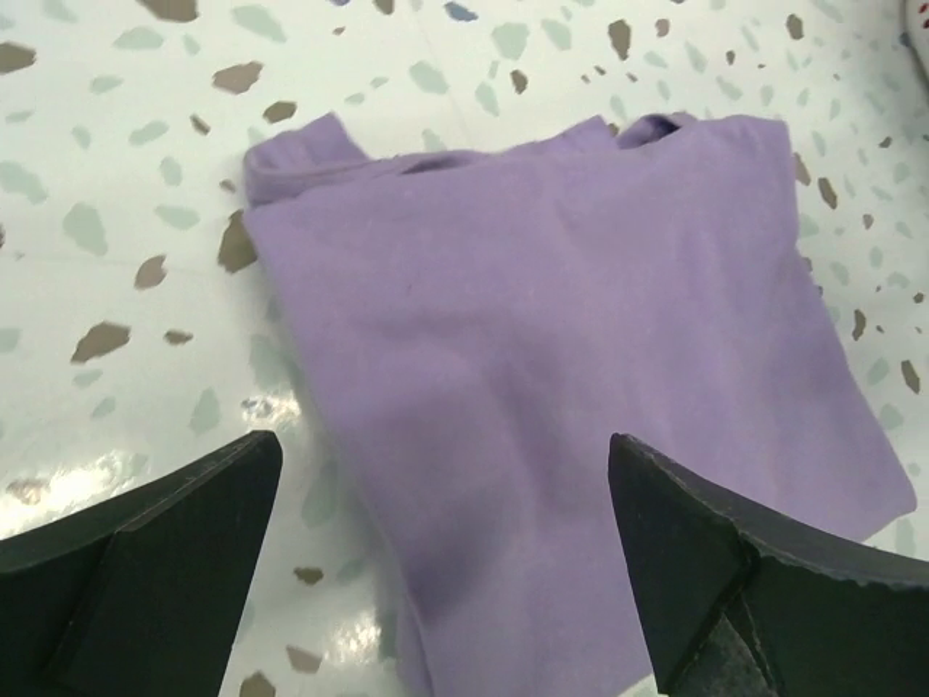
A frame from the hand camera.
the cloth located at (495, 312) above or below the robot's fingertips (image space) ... above
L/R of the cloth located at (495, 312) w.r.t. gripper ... right
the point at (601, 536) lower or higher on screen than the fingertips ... lower
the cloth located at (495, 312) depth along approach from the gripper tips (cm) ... 7.4
